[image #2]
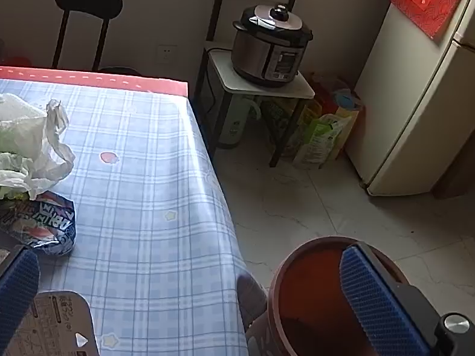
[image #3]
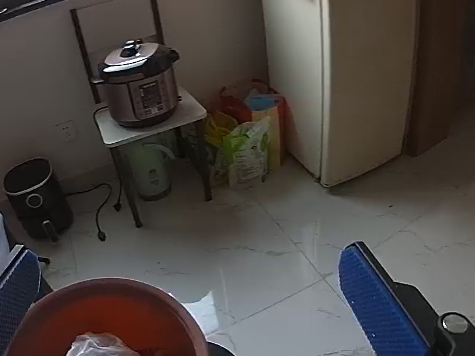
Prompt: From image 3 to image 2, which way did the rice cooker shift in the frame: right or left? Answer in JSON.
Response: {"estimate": "right"}

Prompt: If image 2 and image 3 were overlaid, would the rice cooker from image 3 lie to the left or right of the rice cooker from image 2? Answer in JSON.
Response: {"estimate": "left"}

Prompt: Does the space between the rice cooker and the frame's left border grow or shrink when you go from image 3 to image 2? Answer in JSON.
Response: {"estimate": "grow"}

